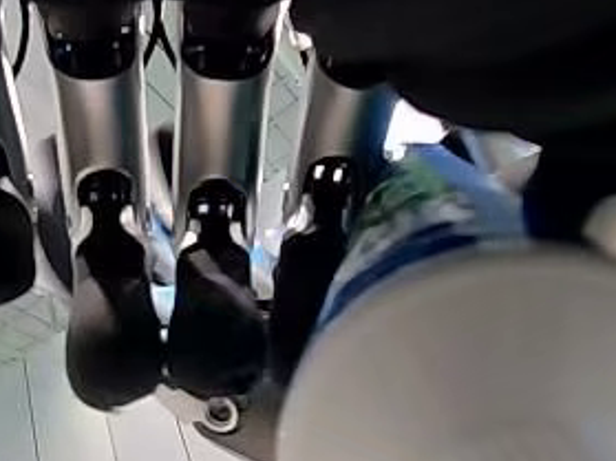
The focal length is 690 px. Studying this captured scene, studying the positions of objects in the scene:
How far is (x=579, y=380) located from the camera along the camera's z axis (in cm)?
9.6

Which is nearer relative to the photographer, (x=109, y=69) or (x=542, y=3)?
(x=542, y=3)

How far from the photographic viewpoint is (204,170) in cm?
12.4

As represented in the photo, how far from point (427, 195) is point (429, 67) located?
50mm

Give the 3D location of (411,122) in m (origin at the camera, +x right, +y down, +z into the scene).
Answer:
(0.029, -0.032, 0.219)

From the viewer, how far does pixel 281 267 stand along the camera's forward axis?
13.9 cm

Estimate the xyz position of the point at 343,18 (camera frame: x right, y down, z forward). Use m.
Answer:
(0.003, -0.020, 0.069)

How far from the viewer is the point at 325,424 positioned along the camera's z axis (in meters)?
0.10

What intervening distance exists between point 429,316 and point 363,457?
0.02 metres

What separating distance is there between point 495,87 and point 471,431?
0.152 feet

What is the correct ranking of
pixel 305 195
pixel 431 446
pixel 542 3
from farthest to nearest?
pixel 305 195
pixel 431 446
pixel 542 3

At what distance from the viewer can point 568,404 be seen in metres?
0.10

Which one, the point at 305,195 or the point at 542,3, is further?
the point at 305,195

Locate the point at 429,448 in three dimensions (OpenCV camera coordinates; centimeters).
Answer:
(1.6, 3.0, 9.8)

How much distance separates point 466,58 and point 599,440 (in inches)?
2.07

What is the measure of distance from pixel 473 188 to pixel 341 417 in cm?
4.6

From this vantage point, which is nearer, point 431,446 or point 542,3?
point 542,3

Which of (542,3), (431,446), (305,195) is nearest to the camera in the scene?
(542,3)

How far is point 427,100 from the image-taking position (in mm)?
82

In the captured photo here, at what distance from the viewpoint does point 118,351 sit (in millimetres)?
111

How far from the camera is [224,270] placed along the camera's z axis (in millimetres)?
123

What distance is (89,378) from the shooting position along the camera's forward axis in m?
0.11
